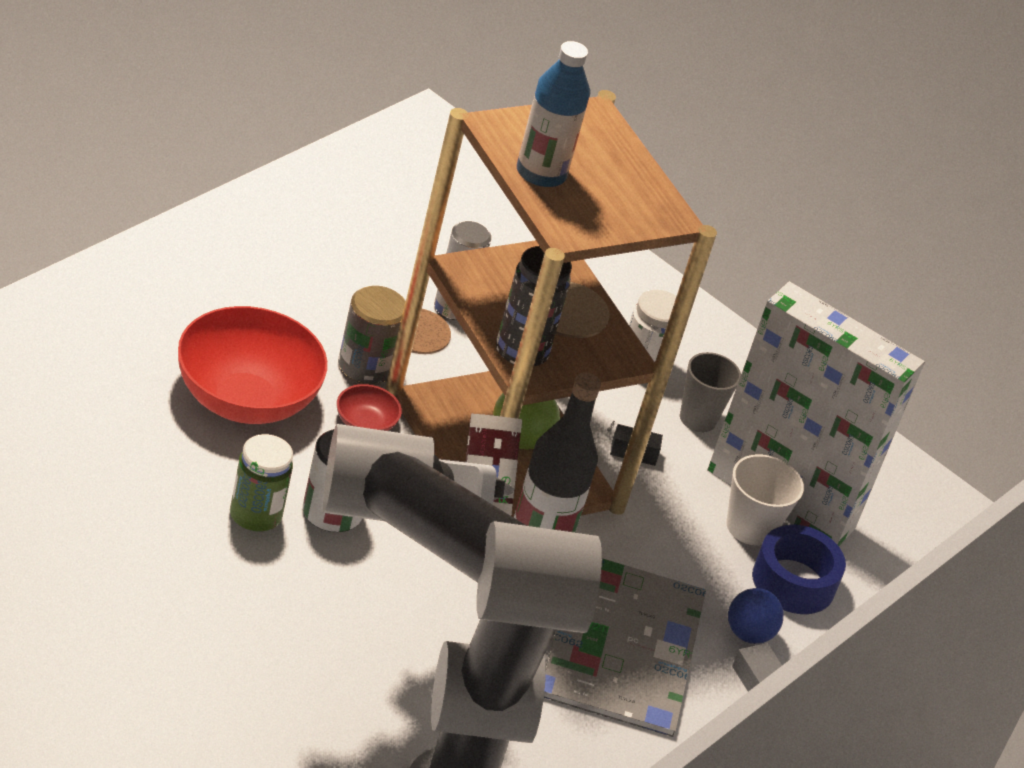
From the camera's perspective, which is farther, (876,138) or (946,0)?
(946,0)

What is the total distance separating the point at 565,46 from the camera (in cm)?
289.6

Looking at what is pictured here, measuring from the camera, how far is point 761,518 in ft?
10.637

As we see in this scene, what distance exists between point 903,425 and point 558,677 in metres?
1.688

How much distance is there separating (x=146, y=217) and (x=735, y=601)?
1788 millimetres

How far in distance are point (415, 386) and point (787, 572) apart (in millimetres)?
535

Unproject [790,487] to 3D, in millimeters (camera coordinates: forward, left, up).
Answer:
(3285, -348, -129)

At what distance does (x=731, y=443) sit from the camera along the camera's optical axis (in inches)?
130.87

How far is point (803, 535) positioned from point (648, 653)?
0.931 ft

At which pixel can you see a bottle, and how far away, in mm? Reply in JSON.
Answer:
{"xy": [555, 119], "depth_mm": 2922}

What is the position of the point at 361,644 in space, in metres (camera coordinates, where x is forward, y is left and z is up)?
(3.030, 0.174, -0.301)

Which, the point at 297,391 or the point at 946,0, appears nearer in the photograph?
the point at 297,391

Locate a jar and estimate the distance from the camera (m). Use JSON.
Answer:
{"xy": [262, 483], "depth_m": 3.067}

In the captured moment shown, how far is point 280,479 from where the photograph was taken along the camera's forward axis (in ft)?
10.080

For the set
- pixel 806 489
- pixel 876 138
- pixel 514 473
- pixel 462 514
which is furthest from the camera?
pixel 876 138

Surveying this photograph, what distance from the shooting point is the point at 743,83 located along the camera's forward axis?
526.3 cm

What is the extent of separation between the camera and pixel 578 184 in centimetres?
300.2

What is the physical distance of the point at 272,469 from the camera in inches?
120.35

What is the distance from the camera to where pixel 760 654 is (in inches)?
122.30
